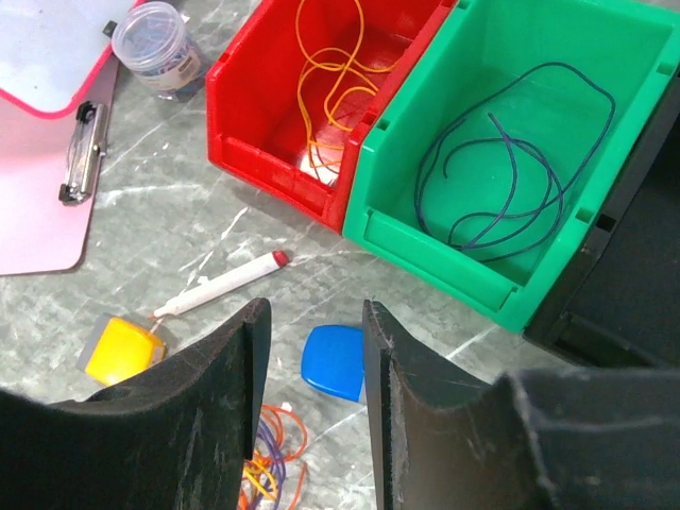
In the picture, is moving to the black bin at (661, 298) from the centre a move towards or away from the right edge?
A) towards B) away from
A)
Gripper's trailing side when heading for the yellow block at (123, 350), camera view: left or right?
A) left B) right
B)
